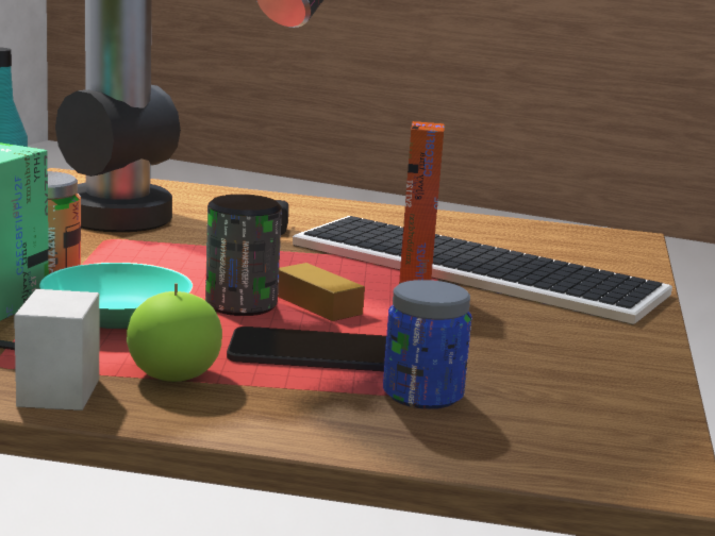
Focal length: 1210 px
Is the jar seen at 427,344 farther from the camera than the bowl seen at 117,286? (yes/no) no
Could you work out the distance between the point at 146,450 and the bowl seen at 117,286? Measure in m. Close to 0.3 meters.
Report the depth value at the keyboard seen at 496,270. Measure in m. It's roughly 1.4 meters from the lens.
What is the distance between the camera and the block seen at 320,291? Measure in m. Close to 1.2 meters.
Which is closer to where the photo was taken from, the point at 46,281 or the point at 146,450? The point at 146,450, I think.
Checking: how far is the point at 51,239 from my camera right now? Measure in m. Somewhere near 1.2 meters.
How far is the point at 322,462 from me, looking through this camera? Measure in m. Its depth is about 0.9 meters.
